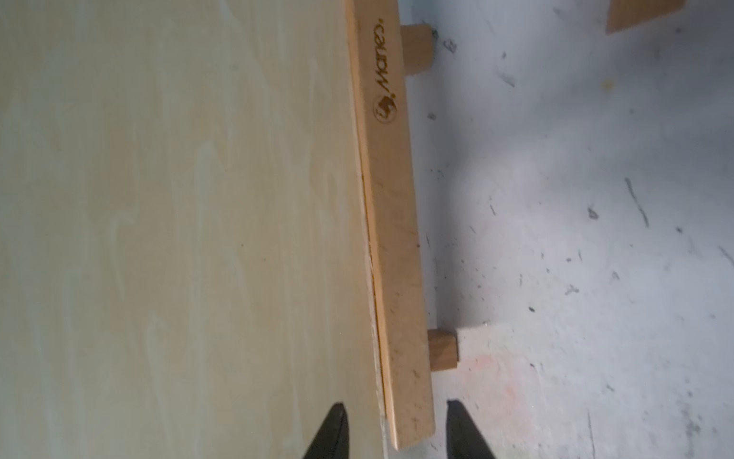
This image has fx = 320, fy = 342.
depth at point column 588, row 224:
0.126 m.
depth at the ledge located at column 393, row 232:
0.136 m.
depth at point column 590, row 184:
0.124 m.
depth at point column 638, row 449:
0.123 m.
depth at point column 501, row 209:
0.151 m.
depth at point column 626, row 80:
0.112 m.
